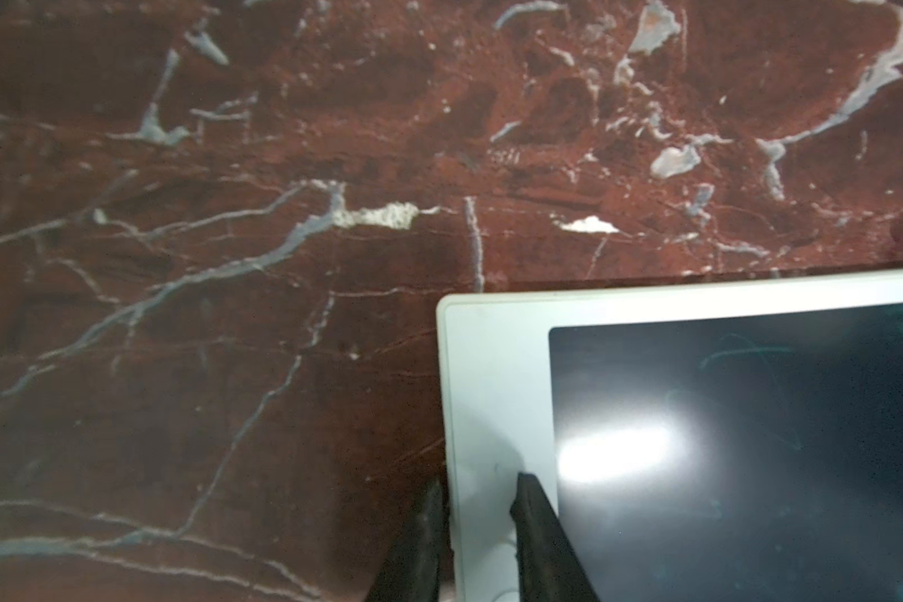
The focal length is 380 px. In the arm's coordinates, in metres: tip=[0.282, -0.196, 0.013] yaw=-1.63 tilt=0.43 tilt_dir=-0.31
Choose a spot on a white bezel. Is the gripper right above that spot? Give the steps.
White bezel: at (499, 408)
Where the gripper would land: (477, 489)
Offset right in the image: about 0.005 m
Offset up in the image: about 0.020 m
Image right, in the arm's axes = (cos(yaw), sin(yaw)) = (cos(-1.63), sin(-1.63)) = (-0.059, -0.998)
Image up, in the arm's axes = (-sin(yaw), cos(yaw)) = (0.998, -0.059)
Move = offset right * image right + offset up * image up = 0.005 * (-0.059, -0.998) + 0.020 * (0.998, -0.059) = (0.020, -0.006) m
New position = tip + move = (0.282, -0.196) + (0.020, -0.006) = (0.302, -0.202) m
Distance to move = sqrt(0.020^2 + (-0.006)^2) = 0.021 m
Lined up (within 0.02 m)? 0.021 >= 0.02, so no
